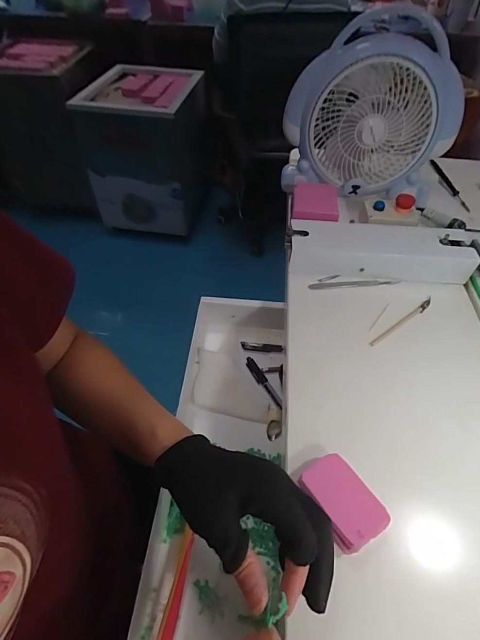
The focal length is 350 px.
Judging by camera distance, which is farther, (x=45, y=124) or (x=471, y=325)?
(x=45, y=124)

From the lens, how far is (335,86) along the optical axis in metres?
0.533

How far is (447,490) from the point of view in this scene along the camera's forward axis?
1.939ft

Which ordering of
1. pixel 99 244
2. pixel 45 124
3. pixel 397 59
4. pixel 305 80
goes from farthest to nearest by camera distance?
pixel 99 244, pixel 45 124, pixel 305 80, pixel 397 59

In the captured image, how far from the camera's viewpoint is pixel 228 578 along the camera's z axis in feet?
1.225

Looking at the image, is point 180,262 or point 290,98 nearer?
point 290,98

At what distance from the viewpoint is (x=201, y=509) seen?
0.246 meters

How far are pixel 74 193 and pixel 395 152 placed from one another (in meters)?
1.521

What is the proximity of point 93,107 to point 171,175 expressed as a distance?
358 mm

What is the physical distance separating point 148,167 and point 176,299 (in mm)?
678

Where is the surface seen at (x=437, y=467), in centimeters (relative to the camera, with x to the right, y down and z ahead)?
(33.8, 25.3, 60.2)

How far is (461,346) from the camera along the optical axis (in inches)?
21.12

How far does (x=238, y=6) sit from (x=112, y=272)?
1.250 metres

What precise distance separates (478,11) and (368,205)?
162.7cm

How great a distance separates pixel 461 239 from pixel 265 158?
1.066 m

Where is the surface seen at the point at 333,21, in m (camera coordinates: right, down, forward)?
(0.305, -0.980, 1.152)

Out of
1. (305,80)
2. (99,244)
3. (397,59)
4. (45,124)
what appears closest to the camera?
(397,59)

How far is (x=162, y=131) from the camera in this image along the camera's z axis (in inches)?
51.74

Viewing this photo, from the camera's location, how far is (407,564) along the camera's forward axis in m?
0.596

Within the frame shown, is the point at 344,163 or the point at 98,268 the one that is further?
the point at 98,268

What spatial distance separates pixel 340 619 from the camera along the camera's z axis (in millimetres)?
599

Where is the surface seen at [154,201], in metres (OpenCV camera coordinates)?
(-0.384, -0.529, 1.572)

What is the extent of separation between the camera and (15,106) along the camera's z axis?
1459 millimetres
